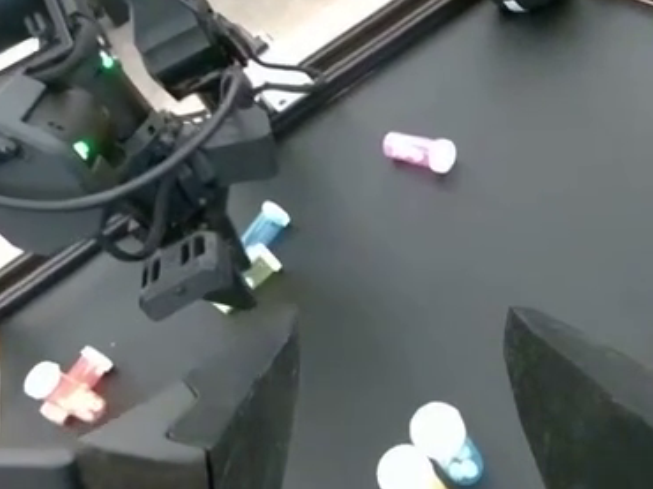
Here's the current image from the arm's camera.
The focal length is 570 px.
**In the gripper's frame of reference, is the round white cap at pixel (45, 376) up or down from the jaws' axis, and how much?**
0.202 m down

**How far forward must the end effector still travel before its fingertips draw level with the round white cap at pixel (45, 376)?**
0.273 m

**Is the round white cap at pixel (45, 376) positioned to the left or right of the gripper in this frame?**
Left

